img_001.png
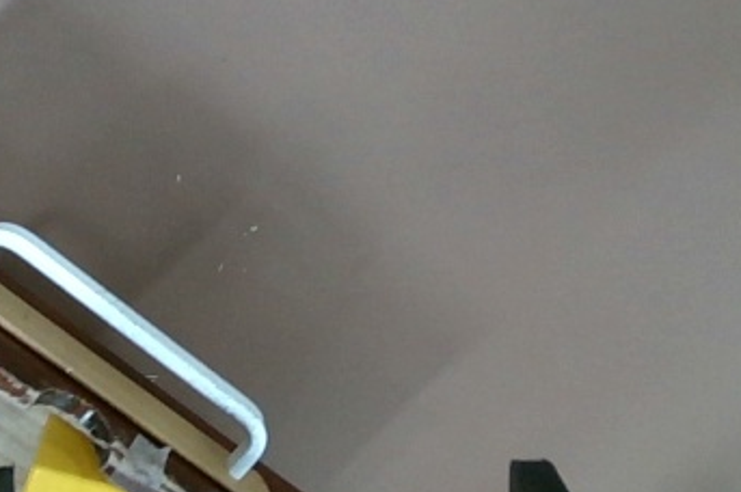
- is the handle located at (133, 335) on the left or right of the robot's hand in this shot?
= left
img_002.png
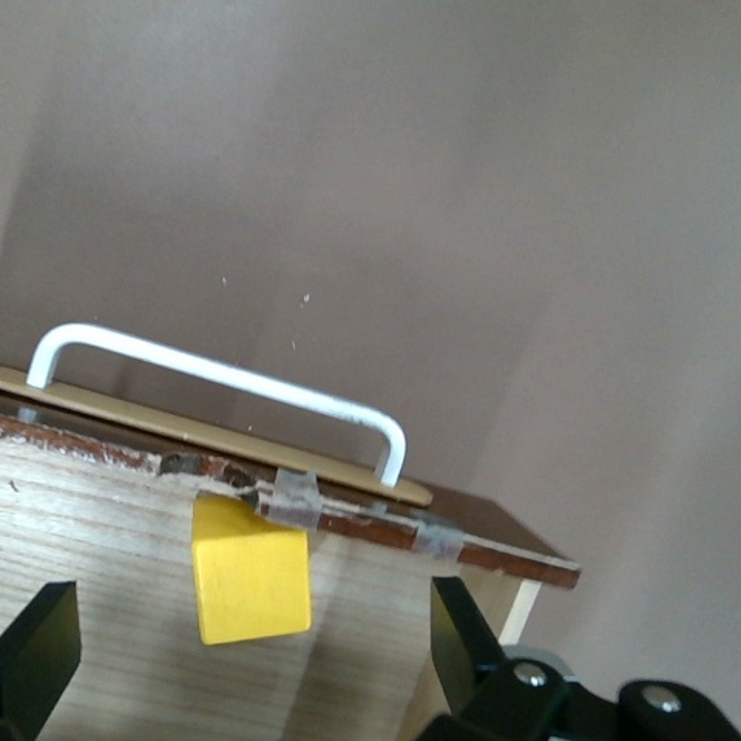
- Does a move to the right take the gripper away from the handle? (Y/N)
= Y.
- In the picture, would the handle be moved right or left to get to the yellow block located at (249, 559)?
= right
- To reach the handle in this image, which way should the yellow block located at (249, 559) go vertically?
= up
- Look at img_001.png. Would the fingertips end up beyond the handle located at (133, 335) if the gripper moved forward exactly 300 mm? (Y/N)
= Y.
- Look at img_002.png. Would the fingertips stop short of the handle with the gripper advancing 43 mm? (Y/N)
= Y.
